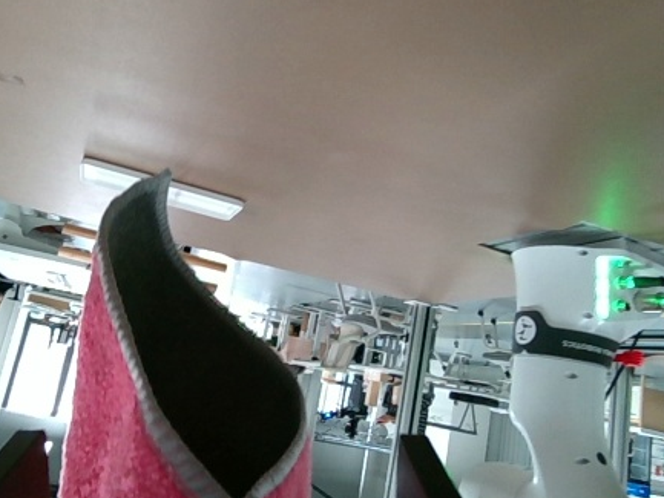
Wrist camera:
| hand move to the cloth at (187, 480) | 1.0 cm to the left, then 0.3 cm down, then 1.3 cm back. |
